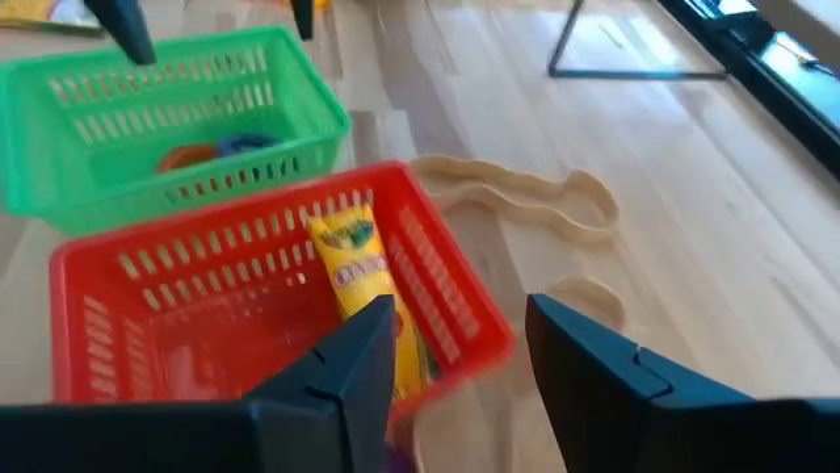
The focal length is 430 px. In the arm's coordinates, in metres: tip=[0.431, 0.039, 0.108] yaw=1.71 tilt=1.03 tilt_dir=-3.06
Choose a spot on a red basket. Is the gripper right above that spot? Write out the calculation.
Red basket: at (193, 300)
Where the gripper would land: (443, 385)
Gap right in the picture ≈ -0.120 m
Gap up in the picture ≈ 0.052 m
Picture right, in the arm's axes = (cos(yaw), sin(yaw)) = (cos(1.71), sin(1.71)) = (-0.139, 0.990)
Picture up, in the arm's axes = (-sin(yaw), cos(yaw)) = (-0.990, -0.139)
Move = gap right × picture right + gap up × picture up = -0.120 × (-0.139, 0.990) + 0.052 × (-0.990, -0.139) = (-0.035, -0.126) m
Target = tip + move = (0.431, 0.039) + (-0.035, -0.126) = (0.396, -0.087) m
Length of the move = √((-0.035)² + (-0.126)²) = 0.131 m
Lined up (within 0.02 m)? 0.131 ≥ 0.02, so no
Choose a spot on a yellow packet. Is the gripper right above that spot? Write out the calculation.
Yellow packet: at (343, 231)
Where the gripper would land: (443, 385)
Gap right in the picture ≈ -0.047 m
Gap up in the picture ≈ 0.075 m
Picture right, in the arm's axes = (cos(yaw), sin(yaw)) = (cos(1.71), sin(1.71)) = (-0.139, 0.990)
Picture up, in the arm's axes = (-sin(yaw), cos(yaw)) = (-0.990, -0.139)
Move = gap right × picture right + gap up × picture up = -0.047 × (-0.139, 0.990) + 0.075 × (-0.990, -0.139) = (-0.068, -0.057) m
Target = tip + move = (0.431, 0.039) + (-0.068, -0.057) = (0.363, -0.018) m
Length of the move = √((-0.068)² + (-0.057)²) = 0.089 m
Lined up (within 0.02 m)? 0.089 ≥ 0.02, so no
